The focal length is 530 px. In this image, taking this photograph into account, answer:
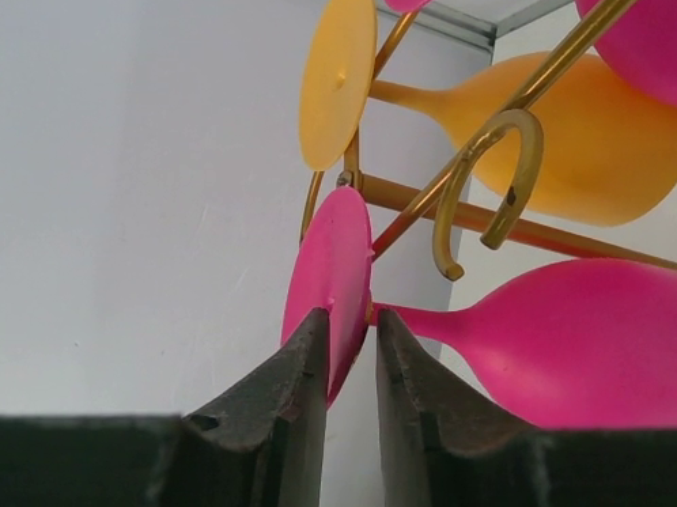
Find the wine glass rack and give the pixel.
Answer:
[556,239]

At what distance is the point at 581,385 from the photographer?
165 mm

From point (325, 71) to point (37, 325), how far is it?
1.740 ft

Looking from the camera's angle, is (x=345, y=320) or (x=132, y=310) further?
(x=132, y=310)

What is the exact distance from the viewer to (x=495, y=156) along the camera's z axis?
0.787ft

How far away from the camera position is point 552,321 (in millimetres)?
173

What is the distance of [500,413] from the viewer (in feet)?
0.253

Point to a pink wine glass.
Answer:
(597, 345)

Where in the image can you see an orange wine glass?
(571,136)

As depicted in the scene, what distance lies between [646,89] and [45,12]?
2.014 feet

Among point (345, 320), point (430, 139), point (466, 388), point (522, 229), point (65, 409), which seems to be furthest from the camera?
point (430, 139)

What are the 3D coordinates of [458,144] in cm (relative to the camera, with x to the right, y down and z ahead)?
(5.5, -5.0, 24.1)

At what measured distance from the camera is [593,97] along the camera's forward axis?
222 mm

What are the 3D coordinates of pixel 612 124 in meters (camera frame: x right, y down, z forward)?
(0.117, -0.055, 0.222)

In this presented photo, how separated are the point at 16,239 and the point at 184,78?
262 mm

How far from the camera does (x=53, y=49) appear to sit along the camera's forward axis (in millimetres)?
591

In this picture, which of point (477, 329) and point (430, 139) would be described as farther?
point (430, 139)

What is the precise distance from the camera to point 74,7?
59.4 centimetres

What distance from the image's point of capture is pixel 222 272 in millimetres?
670

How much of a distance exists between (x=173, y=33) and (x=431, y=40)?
0.347 metres
